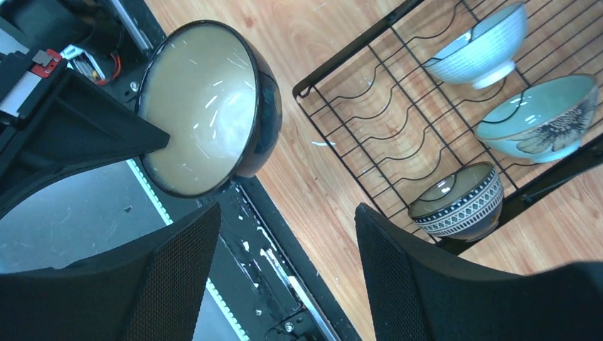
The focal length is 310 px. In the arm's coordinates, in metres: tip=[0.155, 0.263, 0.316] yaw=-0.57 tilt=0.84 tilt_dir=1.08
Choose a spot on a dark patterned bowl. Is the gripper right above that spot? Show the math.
Dark patterned bowl: pixel (455, 209)
Where the gripper would land: (314, 176)
Error right in the picture ≈ 0.154 m
Error up in the picture ≈ -0.029 m
Picture right, in the arm's axes = (cos(yaw), sin(yaw)) = (cos(-0.57), sin(-0.57)) = (0.842, -0.540)
Picture up, in the arm's axes = (-sin(yaw), cos(yaw)) = (0.540, 0.842)
Move = error right × picture right + error up × picture up = 0.154 × (0.842, -0.540) + (-0.029) × (0.540, 0.842) = (0.114, -0.108) m
New position = tip + move = (0.155, 0.263) + (0.114, -0.108) = (0.269, 0.155) m
Distance to move = √(0.114² + (-0.108)²) = 0.157 m
Lined up (within 0.02 m)? 0.157 ≥ 0.02, so no
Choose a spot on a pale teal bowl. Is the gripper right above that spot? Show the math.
Pale teal bowl: pixel (535, 127)
Where the gripper would land: (314, 176)
Error right in the picture ≈ 0.227 m
Error up in the picture ≈ 0.057 m
Picture right, in the arm's axes = (cos(yaw), sin(yaw)) = (cos(-0.57), sin(-0.57)) = (0.842, -0.540)
Picture up, in the arm's axes = (-sin(yaw), cos(yaw)) = (0.540, 0.842)
Move = error right × picture right + error up × picture up = 0.227 × (0.842, -0.540) + 0.057 × (0.540, 0.842) = (0.222, -0.075) m
New position = tip + move = (0.155, 0.263) + (0.222, -0.075) = (0.377, 0.188) m
Distance to move = √(0.222² + (-0.075)²) = 0.234 m
Lined up (within 0.02 m)? 0.234 ≥ 0.02, so no
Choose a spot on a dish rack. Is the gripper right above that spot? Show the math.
Dish rack: pixel (395, 118)
Where the gripper would land: (314, 176)
Error right in the picture ≈ 0.114 m
Error up in the picture ≈ 0.082 m
Picture right, in the arm's axes = (cos(yaw), sin(yaw)) = (cos(-0.57), sin(-0.57)) = (0.842, -0.540)
Picture up, in the arm's axes = (-sin(yaw), cos(yaw)) = (0.540, 0.842)
Move = error right × picture right + error up × picture up = 0.114 × (0.842, -0.540) + 0.082 × (0.540, 0.842) = (0.140, 0.007) m
New position = tip + move = (0.155, 0.263) + (0.140, 0.007) = (0.295, 0.270) m
Distance to move = √(0.140² + 0.007²) = 0.140 m
Lined up (within 0.02 m)? 0.140 ≥ 0.02, so no
